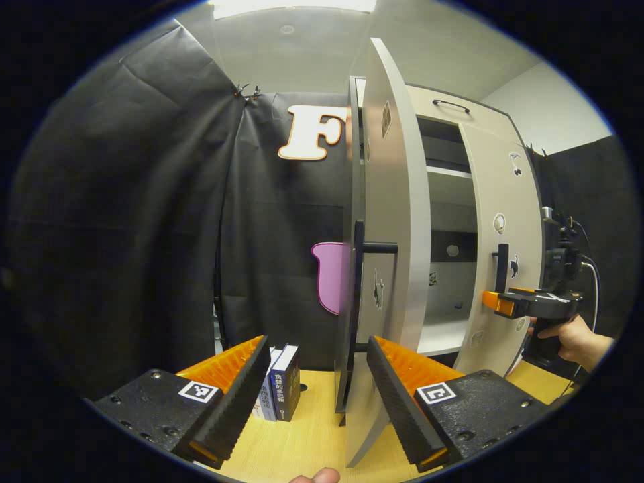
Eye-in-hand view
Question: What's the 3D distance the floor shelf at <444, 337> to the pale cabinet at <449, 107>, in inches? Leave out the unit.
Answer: 26.3

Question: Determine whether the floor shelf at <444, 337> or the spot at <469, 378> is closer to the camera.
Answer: spot at <469, 378>

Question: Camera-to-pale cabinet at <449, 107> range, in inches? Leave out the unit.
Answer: 14.4

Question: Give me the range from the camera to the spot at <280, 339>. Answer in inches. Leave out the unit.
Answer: 28.1

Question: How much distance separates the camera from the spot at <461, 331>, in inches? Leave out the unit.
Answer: 17.9

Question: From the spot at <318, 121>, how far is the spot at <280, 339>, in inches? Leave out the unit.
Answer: 37.3

